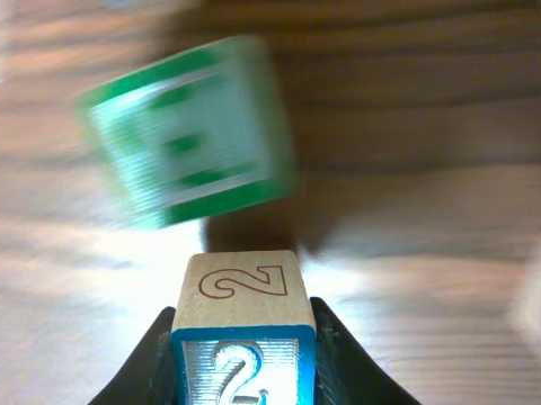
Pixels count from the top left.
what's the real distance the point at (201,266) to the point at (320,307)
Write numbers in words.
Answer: three centimetres
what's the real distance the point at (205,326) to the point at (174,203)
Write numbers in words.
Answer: three centimetres
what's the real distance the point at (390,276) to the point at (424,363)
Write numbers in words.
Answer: four centimetres
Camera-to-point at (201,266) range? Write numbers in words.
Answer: ten centimetres
